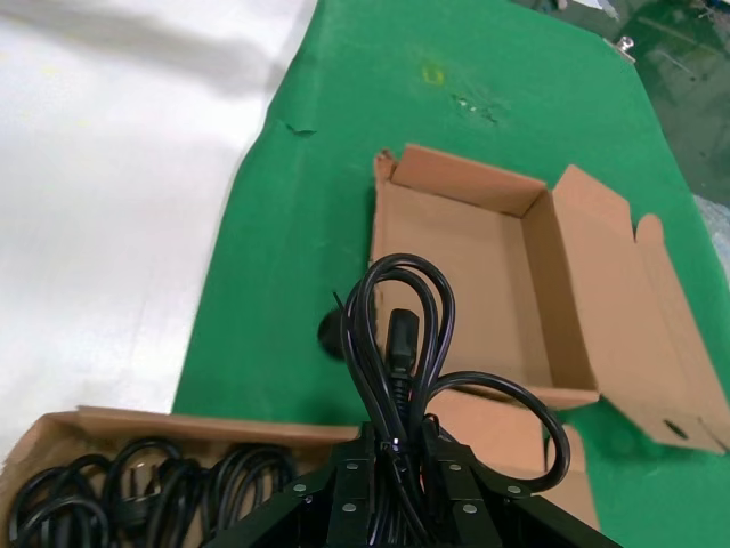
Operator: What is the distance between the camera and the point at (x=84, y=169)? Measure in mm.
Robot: 409 millimetres
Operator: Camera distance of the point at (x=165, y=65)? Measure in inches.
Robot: 19.8 inches
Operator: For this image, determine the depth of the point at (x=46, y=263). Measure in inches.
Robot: 14.1 inches
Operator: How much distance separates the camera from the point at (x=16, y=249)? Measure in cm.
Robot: 35.6 centimetres
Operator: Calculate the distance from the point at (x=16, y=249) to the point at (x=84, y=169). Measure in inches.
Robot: 3.8 inches
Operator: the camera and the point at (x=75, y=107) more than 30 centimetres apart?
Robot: yep
